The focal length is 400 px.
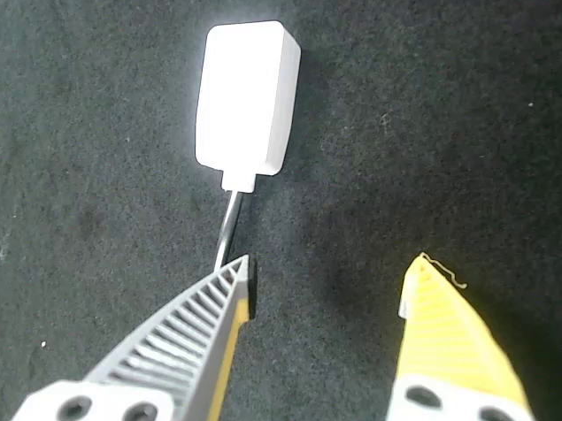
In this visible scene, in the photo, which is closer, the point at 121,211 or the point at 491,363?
the point at 491,363

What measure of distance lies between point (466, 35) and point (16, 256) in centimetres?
21.6

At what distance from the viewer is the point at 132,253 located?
0.172 m

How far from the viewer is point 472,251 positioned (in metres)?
0.126

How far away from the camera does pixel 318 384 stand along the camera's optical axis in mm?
141

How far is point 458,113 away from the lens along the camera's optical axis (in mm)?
129

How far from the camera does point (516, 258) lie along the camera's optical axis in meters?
0.122

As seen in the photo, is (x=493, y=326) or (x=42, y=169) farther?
(x=42, y=169)

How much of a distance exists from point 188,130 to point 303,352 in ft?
0.320

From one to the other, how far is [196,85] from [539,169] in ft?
0.412

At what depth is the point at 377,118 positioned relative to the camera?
5.43 inches

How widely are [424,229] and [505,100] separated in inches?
1.82

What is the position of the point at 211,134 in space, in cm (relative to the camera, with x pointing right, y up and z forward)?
(-2.5, 2.7, 14.1)

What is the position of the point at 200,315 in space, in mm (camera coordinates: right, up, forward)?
(-20, -26, 100)

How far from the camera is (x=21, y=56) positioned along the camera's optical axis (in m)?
0.204

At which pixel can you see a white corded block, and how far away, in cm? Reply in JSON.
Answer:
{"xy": [247, 96], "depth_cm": 13.5}

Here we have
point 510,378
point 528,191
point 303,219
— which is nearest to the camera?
point 510,378

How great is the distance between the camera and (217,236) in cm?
15.8
